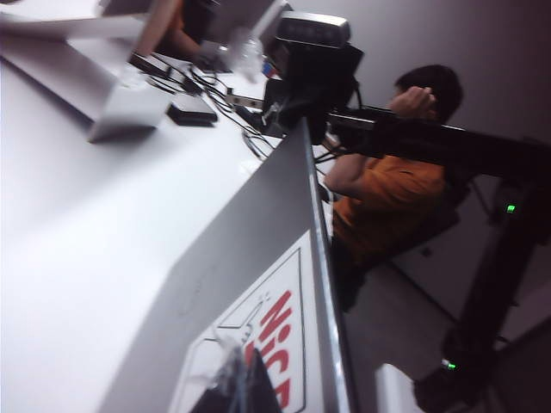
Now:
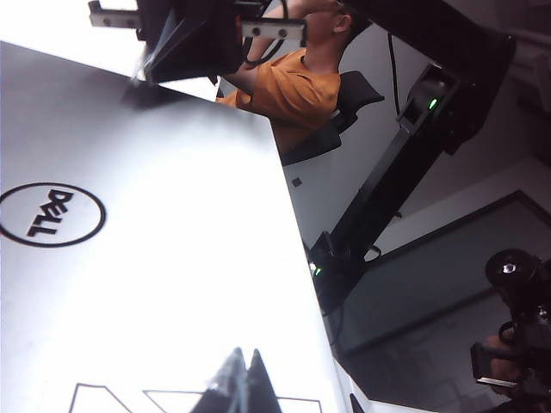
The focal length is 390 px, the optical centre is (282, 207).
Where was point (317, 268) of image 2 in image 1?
[450, 364]
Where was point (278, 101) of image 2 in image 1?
[386, 199]
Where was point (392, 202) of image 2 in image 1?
[505, 293]
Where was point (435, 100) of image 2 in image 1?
[511, 205]
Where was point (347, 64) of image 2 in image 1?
hidden
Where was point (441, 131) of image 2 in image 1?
[527, 227]
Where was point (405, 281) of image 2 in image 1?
out of view
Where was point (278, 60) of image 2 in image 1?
[378, 163]
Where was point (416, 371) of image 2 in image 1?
out of view
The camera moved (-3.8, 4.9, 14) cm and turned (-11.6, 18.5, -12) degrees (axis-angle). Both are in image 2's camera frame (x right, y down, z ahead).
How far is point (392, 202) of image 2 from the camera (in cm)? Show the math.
Same point in image 1: (505, 293)
Lens distortion: small
Corrected for the turn = (505, 293) rotated by (11.6, -18.5, 12) degrees = (345, 234)
Parallax in x = 345 - 392 = -47 px
Pixels from centre = 345 - 282 = 63 px
Depth = (focal length · move right - pixels from centre · move ahead) / parallax = (390 · (-3.8) - 63 · 14) / (-47) = (-1482 - 882) / (-47) = -2364 / (-47) = 50.3 cm
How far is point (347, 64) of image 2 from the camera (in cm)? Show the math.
Same point in image 1: hidden, so can't triangulate
Depth ≈ 287.9 cm
